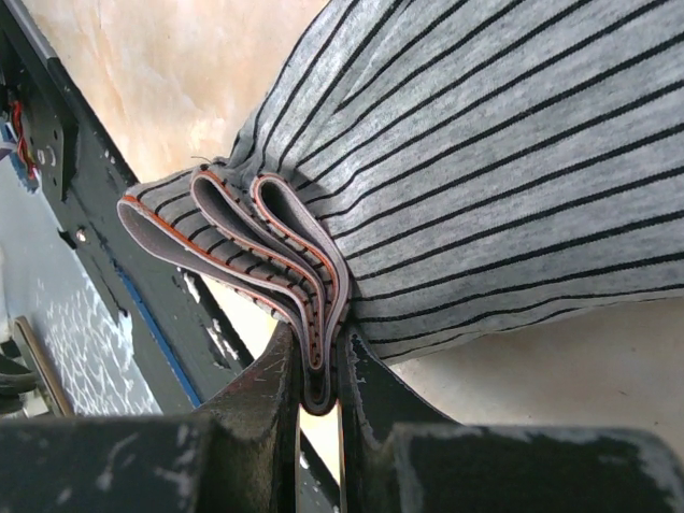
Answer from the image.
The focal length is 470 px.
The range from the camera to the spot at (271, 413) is 7.3 centimetres.
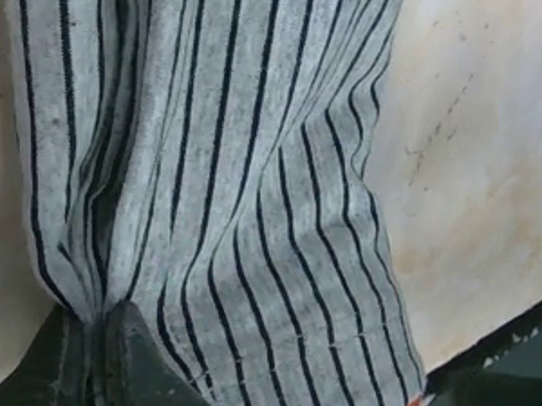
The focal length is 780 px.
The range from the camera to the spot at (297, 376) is 16.3 centimetres.
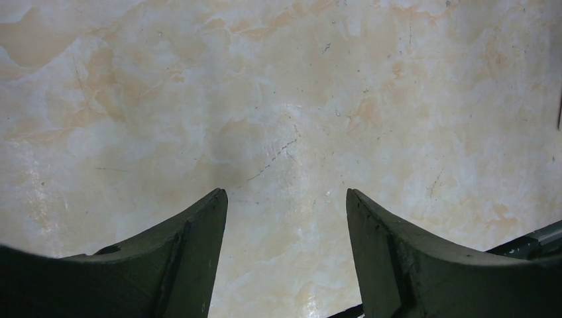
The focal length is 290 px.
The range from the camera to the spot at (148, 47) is 18.1 centimetres.
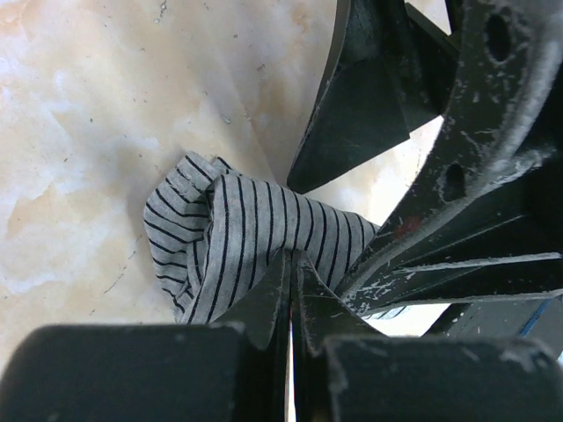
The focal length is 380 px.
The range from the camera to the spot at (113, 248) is 15.4 centimetres.
